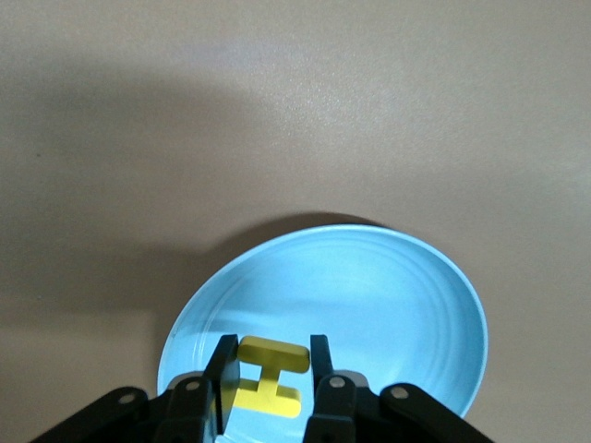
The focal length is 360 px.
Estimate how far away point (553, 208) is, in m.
0.226
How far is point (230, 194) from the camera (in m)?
0.190
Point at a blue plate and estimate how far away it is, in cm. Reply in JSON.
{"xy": [399, 313], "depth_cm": 22.6}
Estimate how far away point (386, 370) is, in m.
0.239
